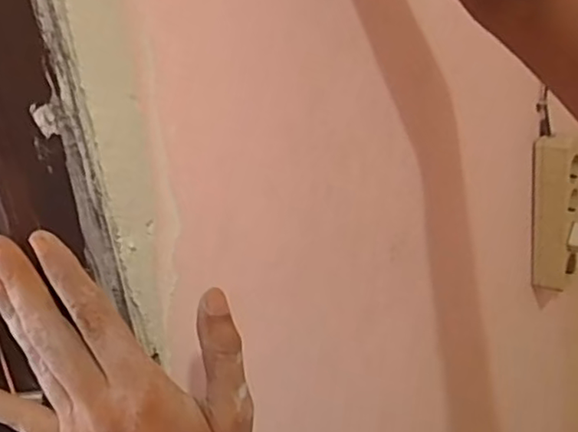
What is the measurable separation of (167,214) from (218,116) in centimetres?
6.8

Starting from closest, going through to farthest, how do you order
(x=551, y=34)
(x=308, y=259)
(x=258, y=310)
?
(x=551, y=34), (x=258, y=310), (x=308, y=259)

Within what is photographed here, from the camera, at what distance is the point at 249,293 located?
1.230 feet

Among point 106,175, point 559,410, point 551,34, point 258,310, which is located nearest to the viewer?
point 106,175

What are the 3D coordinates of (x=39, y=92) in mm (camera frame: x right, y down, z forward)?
(-113, -56, 269)

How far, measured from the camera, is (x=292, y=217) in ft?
1.332

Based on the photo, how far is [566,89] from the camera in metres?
0.349

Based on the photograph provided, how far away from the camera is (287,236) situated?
1.322 ft

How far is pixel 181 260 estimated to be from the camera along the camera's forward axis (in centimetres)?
33.7

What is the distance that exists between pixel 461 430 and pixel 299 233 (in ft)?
1.443

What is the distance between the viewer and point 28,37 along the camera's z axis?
26.3 centimetres

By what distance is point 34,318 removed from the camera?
0.263 m

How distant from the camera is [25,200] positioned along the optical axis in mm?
274

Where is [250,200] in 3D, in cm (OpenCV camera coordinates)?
(-2.5, -1.0, 37.5)

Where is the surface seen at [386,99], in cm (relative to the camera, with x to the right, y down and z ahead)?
(7.9, -9.4, 47.4)

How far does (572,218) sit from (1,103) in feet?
2.324

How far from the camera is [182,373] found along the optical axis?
1.143 ft

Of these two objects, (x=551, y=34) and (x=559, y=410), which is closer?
(x=551, y=34)

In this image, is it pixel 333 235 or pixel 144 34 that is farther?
pixel 333 235

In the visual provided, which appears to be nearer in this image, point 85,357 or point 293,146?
point 85,357

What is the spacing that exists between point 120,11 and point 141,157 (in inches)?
2.88

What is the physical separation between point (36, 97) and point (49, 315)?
0.325 feet

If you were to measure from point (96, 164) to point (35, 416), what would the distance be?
12.5 cm
